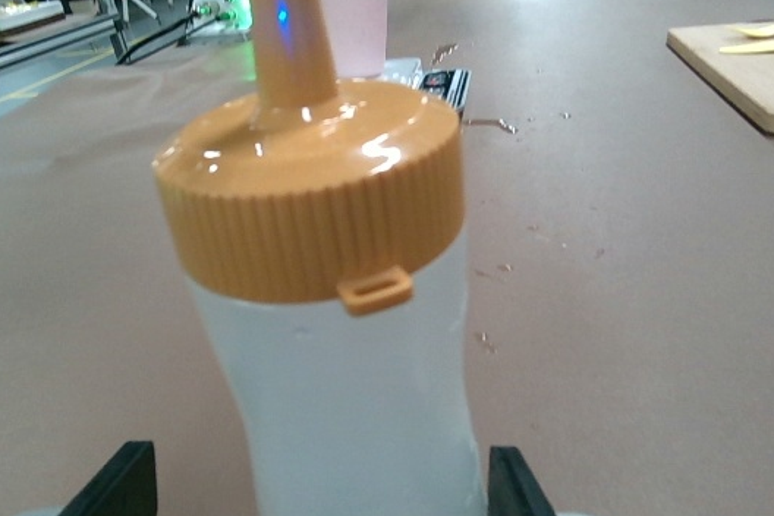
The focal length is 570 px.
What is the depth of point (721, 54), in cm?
57.2
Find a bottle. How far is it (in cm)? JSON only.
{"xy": [312, 203], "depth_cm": 7.3}
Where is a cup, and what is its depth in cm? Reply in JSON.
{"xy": [352, 6], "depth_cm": 53.5}
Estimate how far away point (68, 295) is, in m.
0.363
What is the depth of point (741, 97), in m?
0.483
